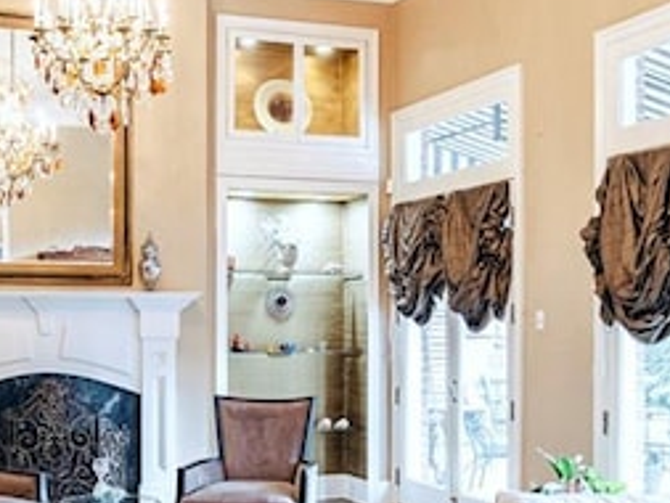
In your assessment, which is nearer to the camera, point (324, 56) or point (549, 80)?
point (549, 80)

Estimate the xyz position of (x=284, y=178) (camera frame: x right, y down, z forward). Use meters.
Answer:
(-0.38, -0.53, 7.90)

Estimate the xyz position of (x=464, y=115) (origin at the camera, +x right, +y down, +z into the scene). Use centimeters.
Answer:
(86, -91, 732)

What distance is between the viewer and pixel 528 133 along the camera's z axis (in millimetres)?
6549

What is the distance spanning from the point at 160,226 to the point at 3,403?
5.24 ft

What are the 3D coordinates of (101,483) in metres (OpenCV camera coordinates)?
(-1.35, 1.35, 5.98)

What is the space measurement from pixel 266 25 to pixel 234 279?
1.92 metres

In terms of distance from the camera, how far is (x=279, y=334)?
8.29 metres

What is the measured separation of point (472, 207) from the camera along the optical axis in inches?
275

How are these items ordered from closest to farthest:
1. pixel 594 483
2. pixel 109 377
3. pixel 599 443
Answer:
pixel 594 483 → pixel 599 443 → pixel 109 377

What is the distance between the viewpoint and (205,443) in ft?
24.1

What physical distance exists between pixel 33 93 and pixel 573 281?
364 centimetres

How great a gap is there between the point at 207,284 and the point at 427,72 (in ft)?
7.17

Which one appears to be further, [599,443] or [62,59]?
[599,443]

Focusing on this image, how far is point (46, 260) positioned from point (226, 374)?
1666 millimetres

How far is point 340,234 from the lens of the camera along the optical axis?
857 centimetres

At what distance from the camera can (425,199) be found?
7648 millimetres

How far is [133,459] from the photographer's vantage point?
701 centimetres

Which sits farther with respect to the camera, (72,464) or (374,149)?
(374,149)

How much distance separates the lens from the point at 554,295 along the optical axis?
6.29 m

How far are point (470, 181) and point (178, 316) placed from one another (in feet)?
7.09

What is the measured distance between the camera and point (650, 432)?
5.61 m

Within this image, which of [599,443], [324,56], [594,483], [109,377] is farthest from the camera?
[324,56]
